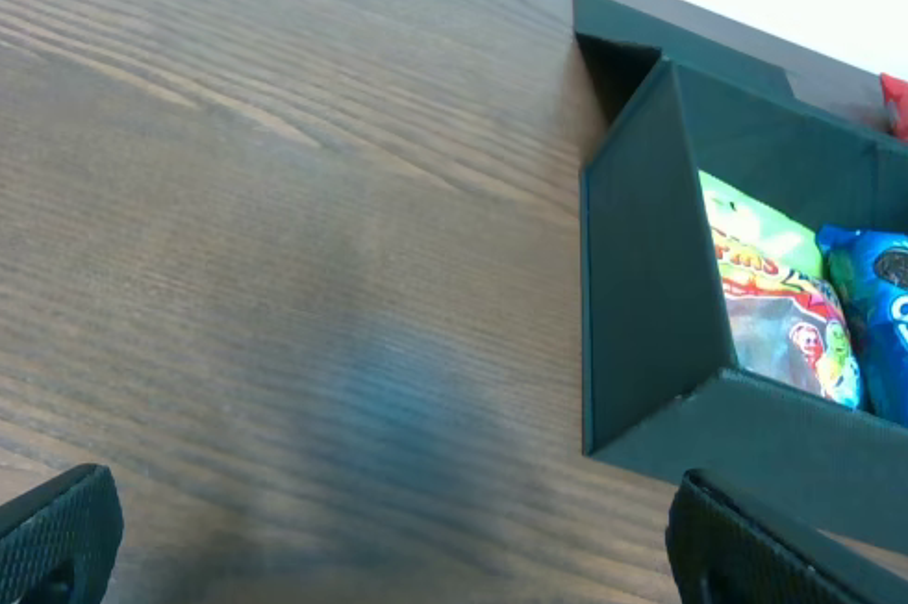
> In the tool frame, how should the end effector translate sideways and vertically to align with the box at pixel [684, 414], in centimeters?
9.9 centimeters to the right; 5.4 centimeters down
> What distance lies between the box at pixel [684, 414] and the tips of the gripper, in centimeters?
14.6 centimeters
